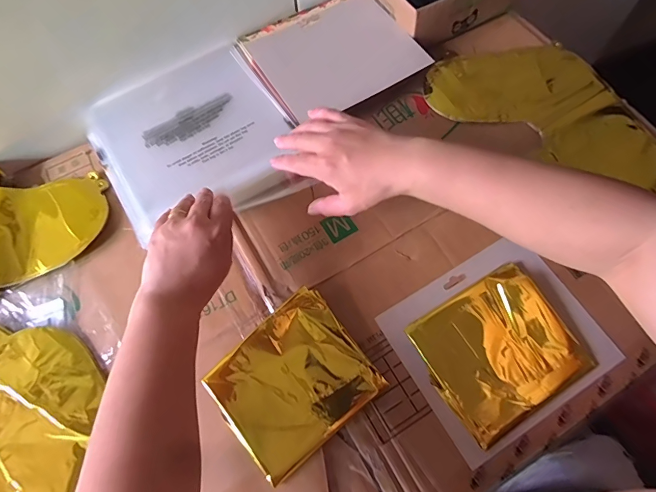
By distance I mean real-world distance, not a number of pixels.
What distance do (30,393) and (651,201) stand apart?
1.900 feet

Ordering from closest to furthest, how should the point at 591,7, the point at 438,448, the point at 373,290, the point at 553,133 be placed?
the point at 438,448, the point at 373,290, the point at 553,133, the point at 591,7

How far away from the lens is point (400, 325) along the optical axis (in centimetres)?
42.9

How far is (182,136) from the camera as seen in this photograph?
0.502 m

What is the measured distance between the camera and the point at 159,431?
0.290 metres

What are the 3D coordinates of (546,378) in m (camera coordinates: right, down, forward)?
(0.218, 0.132, 0.402)

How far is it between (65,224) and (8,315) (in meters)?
0.115

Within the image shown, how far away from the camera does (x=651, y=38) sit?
166.3 cm

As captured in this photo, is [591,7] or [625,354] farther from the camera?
[591,7]

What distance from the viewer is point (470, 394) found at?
15.66 inches

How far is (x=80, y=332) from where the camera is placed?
0.441 metres

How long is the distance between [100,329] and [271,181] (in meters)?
0.248

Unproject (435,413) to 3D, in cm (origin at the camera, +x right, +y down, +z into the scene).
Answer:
(10.6, 16.5, 40.0)

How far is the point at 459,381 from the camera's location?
40.0 centimetres

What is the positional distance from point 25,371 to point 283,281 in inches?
10.85

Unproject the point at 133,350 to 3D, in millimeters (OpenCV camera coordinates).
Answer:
(-147, 79, 309)

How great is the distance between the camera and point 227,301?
1.473 ft

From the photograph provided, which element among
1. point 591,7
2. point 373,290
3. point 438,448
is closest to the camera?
point 438,448

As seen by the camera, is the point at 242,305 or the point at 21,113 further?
the point at 21,113

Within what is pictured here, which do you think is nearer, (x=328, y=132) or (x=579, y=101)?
(x=328, y=132)

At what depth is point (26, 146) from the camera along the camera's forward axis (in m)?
0.549

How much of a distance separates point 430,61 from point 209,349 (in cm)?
44.8

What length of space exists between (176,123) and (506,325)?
1.490 feet
